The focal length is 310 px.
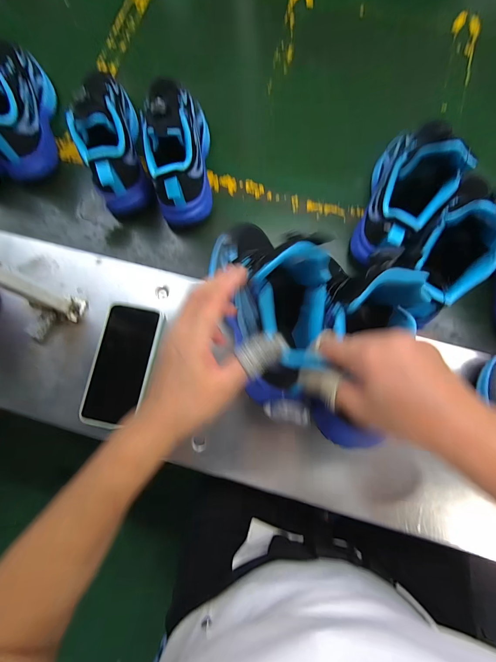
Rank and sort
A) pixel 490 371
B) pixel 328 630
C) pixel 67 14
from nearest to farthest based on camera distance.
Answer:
pixel 328 630 → pixel 490 371 → pixel 67 14

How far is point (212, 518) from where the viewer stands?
42.2 cm

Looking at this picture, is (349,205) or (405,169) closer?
(405,169)

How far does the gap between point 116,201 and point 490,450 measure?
0.508 m

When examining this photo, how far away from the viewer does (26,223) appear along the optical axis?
508 millimetres

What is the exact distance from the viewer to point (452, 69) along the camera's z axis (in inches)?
20.80

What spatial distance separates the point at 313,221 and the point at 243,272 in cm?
26.3

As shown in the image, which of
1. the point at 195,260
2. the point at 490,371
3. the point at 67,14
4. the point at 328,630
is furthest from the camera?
the point at 67,14

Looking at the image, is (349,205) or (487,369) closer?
(487,369)

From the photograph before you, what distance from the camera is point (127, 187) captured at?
1.448 ft

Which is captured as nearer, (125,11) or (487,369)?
(487,369)

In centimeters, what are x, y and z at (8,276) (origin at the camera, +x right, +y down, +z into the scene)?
(-25.6, -5.8, 32.8)

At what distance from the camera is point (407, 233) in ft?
1.185

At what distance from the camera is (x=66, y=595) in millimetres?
225

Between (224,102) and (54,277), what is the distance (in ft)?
1.460

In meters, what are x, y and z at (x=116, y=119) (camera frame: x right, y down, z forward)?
(-0.176, -0.283, 0.413)

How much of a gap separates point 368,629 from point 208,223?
484mm

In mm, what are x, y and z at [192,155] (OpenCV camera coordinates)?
(-74, -234, 410)

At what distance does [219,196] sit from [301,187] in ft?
0.428

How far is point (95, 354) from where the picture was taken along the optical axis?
41.8 centimetres

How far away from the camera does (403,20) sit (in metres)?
0.550

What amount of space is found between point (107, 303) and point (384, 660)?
43.9cm

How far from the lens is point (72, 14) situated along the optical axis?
1.936ft
